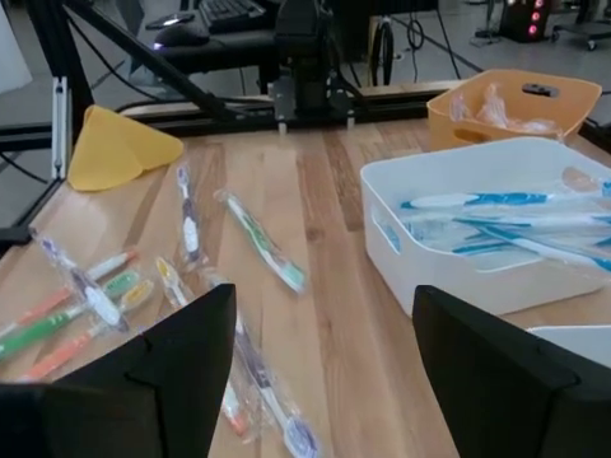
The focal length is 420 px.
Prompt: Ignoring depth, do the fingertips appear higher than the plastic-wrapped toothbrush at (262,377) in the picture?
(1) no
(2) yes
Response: 2

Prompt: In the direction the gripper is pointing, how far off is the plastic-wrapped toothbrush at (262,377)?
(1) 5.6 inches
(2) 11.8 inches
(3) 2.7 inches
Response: 1

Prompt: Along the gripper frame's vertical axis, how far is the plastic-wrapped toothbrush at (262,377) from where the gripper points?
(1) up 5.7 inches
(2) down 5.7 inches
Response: 2

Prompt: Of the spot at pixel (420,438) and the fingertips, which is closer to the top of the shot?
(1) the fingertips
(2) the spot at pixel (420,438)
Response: 1

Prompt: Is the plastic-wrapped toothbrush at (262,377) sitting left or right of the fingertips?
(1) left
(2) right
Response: 1

